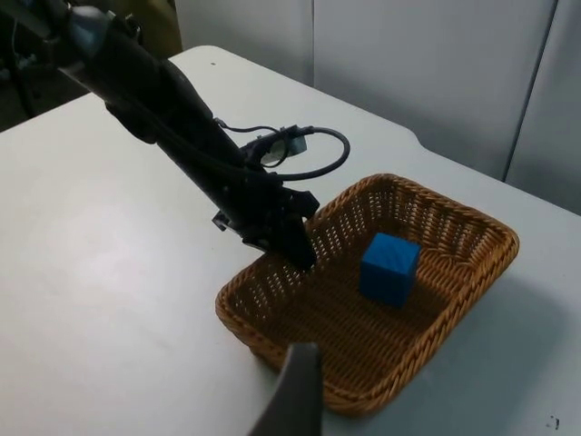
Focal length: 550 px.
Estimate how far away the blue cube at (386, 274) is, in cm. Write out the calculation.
Physical size ≈ 7.0 cm
Opposite edges: (379, 300), (397, 238)
Apparent size = √((397 − 379)² + (300 − 238)²) = 65 px
Depth = focal length × physical size / apparent size = 550 × 7.0 / 65 = 59.2 cm
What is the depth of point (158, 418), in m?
0.52
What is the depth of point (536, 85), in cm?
74.1
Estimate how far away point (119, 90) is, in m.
0.42
